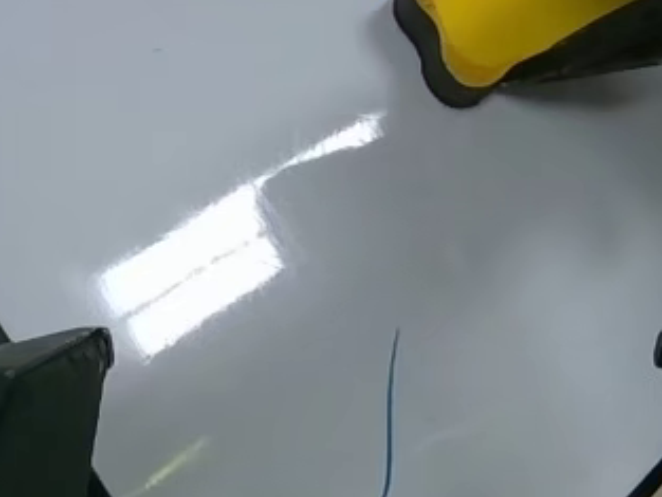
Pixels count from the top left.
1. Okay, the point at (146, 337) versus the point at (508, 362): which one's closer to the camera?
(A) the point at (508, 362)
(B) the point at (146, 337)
(B) the point at (146, 337)
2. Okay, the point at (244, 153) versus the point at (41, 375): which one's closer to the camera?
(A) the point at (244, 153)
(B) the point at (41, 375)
(B) the point at (41, 375)
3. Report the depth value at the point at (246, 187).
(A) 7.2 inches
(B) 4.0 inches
(A) 7.2 inches
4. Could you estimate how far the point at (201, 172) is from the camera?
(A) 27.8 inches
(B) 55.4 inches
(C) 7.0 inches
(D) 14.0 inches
(C) 7.0 inches
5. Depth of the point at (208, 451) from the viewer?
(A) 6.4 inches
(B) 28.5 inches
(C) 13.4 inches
(A) 6.4 inches
